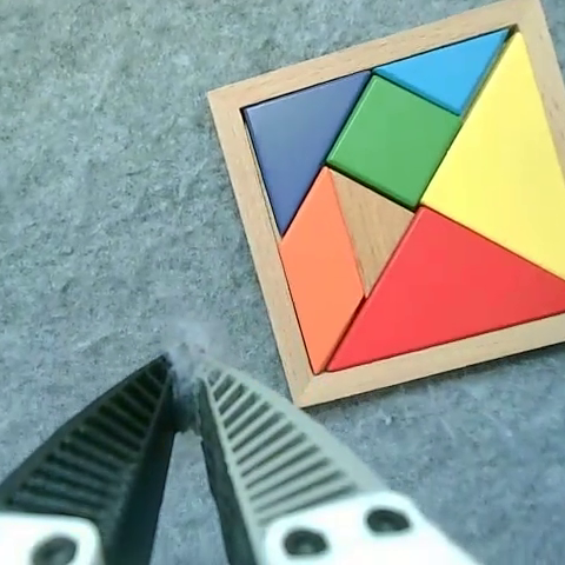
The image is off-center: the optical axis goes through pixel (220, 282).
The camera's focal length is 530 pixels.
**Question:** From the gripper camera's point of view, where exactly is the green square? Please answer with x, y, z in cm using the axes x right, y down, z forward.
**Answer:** [6.0, -5.2, 18.6]

